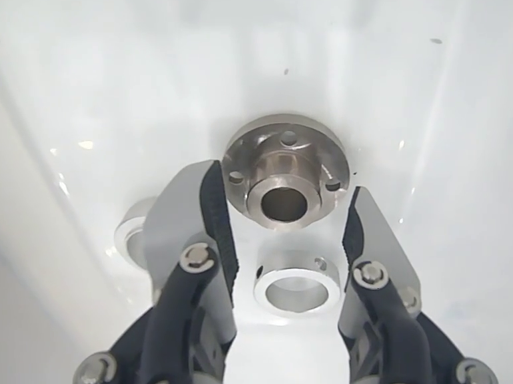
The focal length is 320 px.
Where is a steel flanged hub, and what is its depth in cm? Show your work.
Pixel: (282, 178)
Endpoints: (273, 115), (298, 227)
Apparent size = √((298 − 273)² + (227 − 115)²) = 115 px
Actual size ≈ 4.7 cm
Distance from the camera = focal length × actual size ÷ apparent size = 320 × 4.7 ÷ 115 = 13.1 cm
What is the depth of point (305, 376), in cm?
28.7
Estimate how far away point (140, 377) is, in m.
0.07
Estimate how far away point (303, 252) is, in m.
0.17
